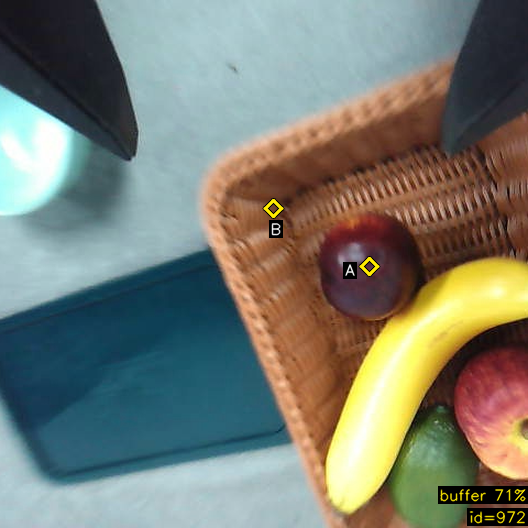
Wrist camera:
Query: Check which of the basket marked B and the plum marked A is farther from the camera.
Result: the basket
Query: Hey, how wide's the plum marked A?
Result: 5.9 centimeters
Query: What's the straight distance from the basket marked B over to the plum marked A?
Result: 8.4 centimeters
